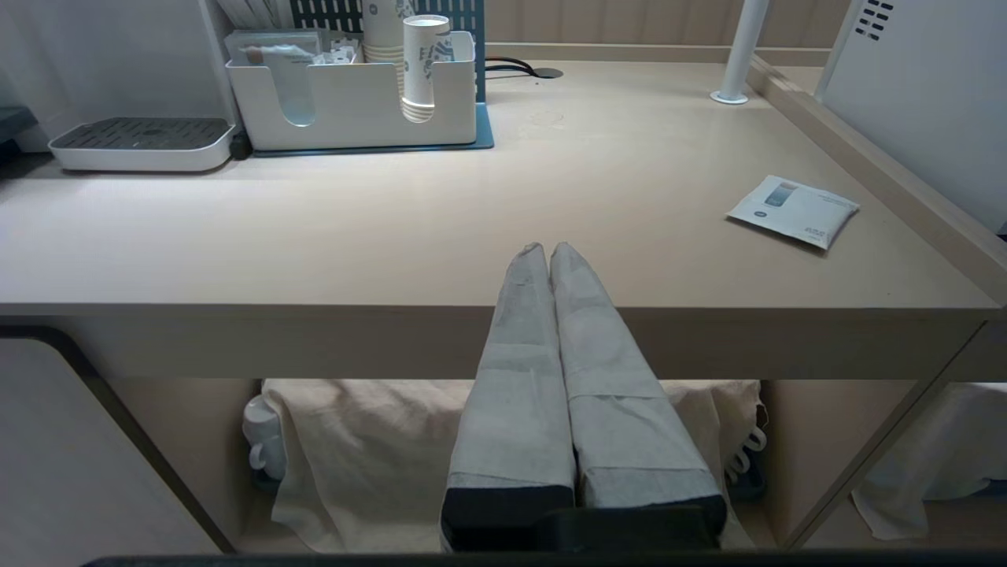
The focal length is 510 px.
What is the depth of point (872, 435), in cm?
57.0
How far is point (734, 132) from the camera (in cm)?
69.6
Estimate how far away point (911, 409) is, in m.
0.533
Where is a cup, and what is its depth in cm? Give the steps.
Location: (428, 48)
Edges: (404, 60), (453, 59)
Size in the image = √((453 − 404)² + (60 − 59)²) = 49 px
Physical size ≈ 5.6 cm
Depth = focal length × physical size / size in the image = 510 × 5.6 / 49 = 58.3 cm
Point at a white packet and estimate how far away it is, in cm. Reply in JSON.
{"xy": [788, 207], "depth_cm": 53.5}
